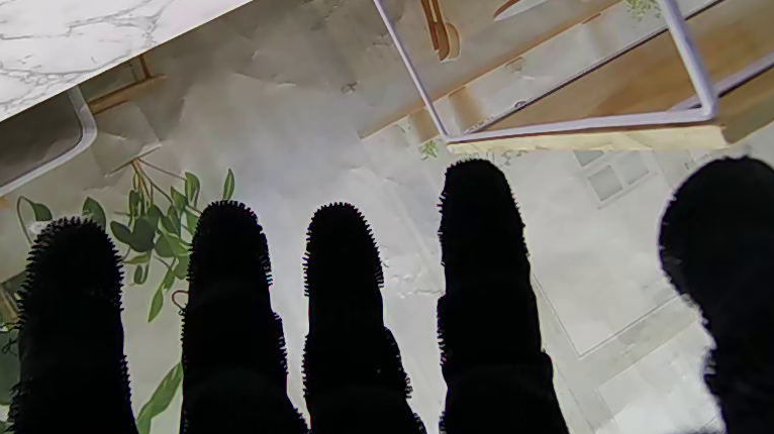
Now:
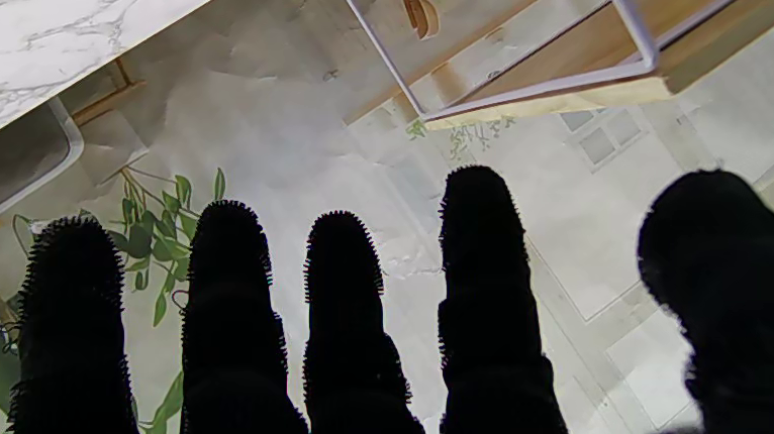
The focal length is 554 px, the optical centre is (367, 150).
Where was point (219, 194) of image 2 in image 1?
[227, 195]
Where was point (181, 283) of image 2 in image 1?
[181, 281]
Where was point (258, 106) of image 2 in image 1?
[274, 112]
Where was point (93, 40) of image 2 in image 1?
[128, 33]
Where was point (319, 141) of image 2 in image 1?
[331, 152]
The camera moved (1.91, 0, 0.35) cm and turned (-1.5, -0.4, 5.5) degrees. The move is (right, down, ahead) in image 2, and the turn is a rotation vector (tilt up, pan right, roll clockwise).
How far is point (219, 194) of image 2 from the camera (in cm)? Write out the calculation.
Same point in image 1: (227, 195)
Lens distortion: small
Without the rotation = (227, 195) rotated by (1.5, 0.4, -5.5) degrees = (236, 193)
Shift in x = 236 - 219 = 17 px
Pixels from centre = 236 - 367 = -131 px
Depth = (focal length * move right - pixels from centre * move ahead) / shift = (554 * 1.91 - (-131) * 0.35) / 17 = (1058.14 - (-45.85)) / 17 = 1103.99 / 17 = 64.9 cm
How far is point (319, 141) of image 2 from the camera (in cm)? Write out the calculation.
Same point in image 1: (331, 152)
Lens distortion: small
Without the rotation = (331, 152) rotated by (1.5, 0.4, -5.5) degrees = (335, 141)
Shift in x = 335 - 319 = 16 px
Pixels from centre = 335 - 367 = -32 px
Depth = (focal length * move right - pixels from centre * move ahead) / shift = (554 * 1.91 - (-32) * 0.35) / 16 = (1058.14 - (-11.2)) / 16 = 1069.34 / 16 = 66.8 cm
